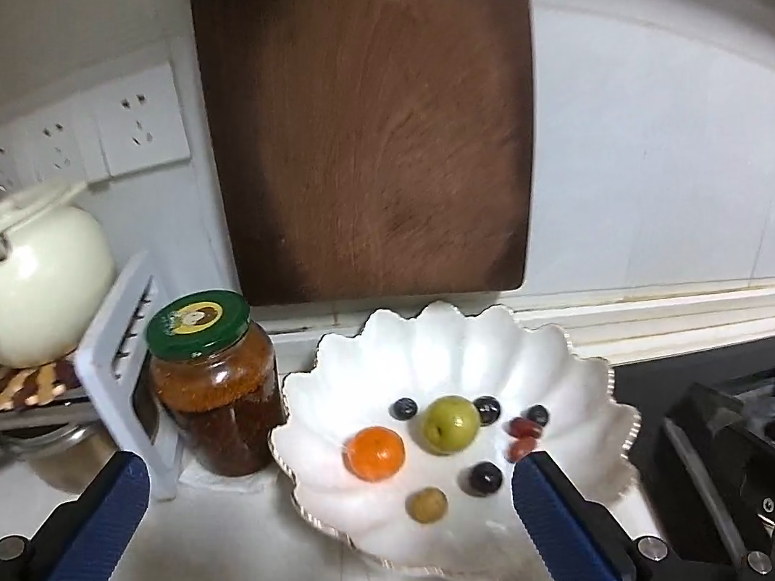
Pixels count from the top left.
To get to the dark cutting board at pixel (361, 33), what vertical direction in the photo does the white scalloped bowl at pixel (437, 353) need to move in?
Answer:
Up
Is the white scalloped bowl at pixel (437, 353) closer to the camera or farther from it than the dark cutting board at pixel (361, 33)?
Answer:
Farther
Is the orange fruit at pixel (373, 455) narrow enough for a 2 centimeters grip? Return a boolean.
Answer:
False
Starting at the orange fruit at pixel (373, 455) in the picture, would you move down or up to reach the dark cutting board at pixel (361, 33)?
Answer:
Up
